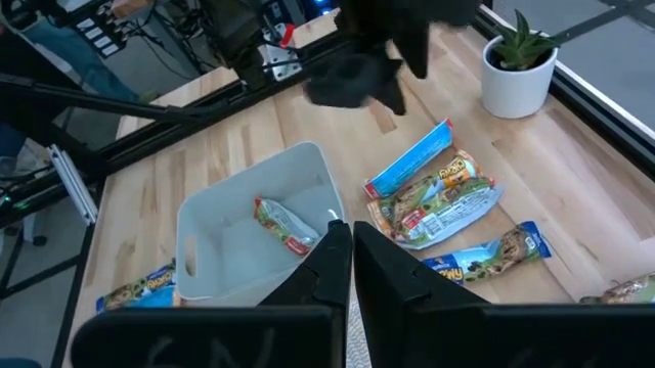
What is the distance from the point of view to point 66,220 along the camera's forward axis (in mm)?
2067

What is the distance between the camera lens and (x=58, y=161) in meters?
0.58

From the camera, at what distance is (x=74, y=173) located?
59.5cm

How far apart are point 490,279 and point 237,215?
0.32 metres

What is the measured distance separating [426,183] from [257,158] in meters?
0.28

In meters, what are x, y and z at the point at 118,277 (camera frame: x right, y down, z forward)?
(-0.311, 0.144, 0.496)

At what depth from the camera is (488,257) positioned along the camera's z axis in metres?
0.32

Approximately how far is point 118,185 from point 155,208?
0.444ft

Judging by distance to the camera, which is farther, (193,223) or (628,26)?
(628,26)

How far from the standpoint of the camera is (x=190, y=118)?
609 mm

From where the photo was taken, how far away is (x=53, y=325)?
1605 millimetres

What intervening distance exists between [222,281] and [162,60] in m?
1.60

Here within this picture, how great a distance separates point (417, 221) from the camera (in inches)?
14.14

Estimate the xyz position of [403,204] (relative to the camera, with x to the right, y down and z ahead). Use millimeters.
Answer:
(88, 26, 374)

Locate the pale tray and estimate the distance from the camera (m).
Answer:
[205, 230], 0.437 m

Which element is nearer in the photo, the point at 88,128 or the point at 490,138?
the point at 490,138

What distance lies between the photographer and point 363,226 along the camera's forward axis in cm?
10.1
